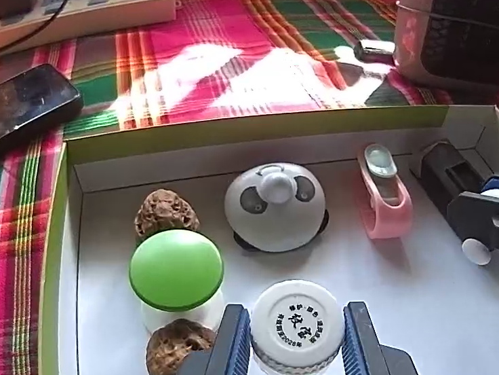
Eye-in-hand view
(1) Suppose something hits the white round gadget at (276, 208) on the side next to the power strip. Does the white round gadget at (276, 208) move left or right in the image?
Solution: Right
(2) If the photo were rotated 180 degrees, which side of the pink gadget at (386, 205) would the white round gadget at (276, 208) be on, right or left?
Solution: Right
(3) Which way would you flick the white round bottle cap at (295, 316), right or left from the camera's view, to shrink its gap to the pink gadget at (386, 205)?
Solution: Right
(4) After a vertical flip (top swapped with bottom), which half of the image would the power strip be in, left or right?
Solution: Left
